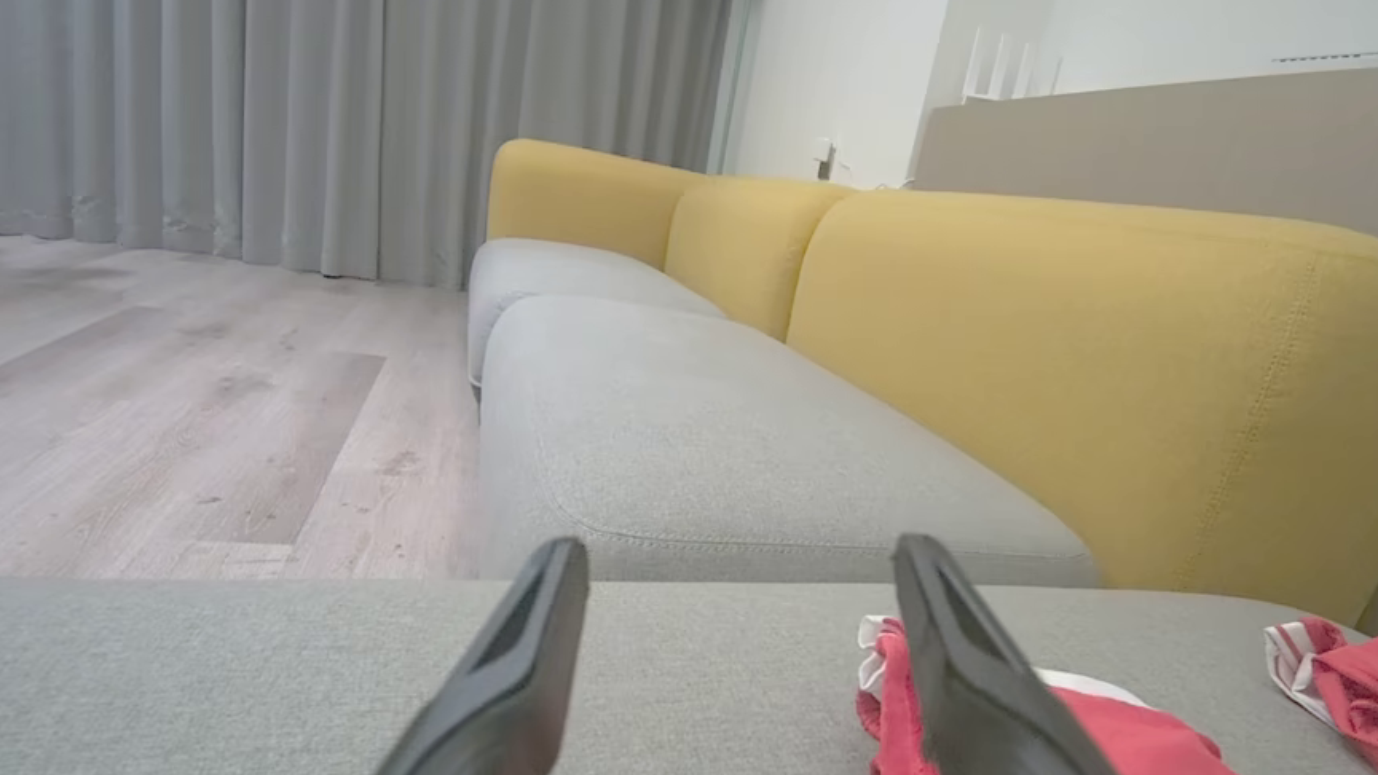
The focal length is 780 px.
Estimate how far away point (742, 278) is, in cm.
191.7
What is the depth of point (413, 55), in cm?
299.4
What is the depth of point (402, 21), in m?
2.940
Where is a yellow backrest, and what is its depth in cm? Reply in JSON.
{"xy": [1192, 365], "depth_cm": 74.5}
